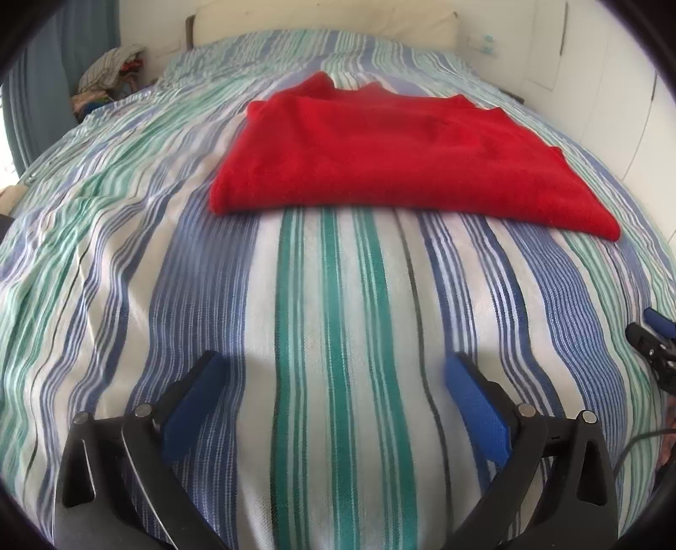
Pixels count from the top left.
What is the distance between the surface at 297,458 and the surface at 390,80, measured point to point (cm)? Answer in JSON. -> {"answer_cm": 55.2}
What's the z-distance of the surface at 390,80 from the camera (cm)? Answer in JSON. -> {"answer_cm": 38.5}
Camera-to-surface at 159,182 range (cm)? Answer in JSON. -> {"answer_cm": 15.6}
